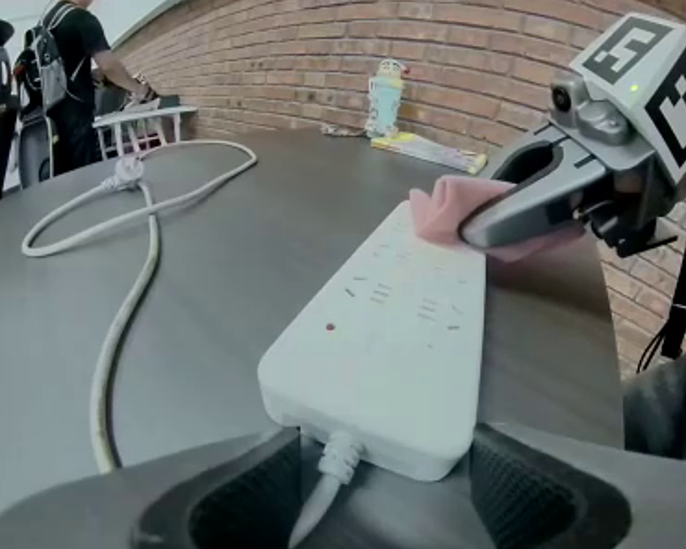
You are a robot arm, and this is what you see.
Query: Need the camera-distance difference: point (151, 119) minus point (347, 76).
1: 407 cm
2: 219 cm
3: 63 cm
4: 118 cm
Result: 3
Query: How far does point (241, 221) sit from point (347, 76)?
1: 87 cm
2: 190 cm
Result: 1
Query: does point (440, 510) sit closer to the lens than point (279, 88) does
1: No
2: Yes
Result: 2
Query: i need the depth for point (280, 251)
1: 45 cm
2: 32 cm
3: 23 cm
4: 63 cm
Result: 3
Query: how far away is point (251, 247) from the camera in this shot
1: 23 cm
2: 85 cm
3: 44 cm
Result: 1
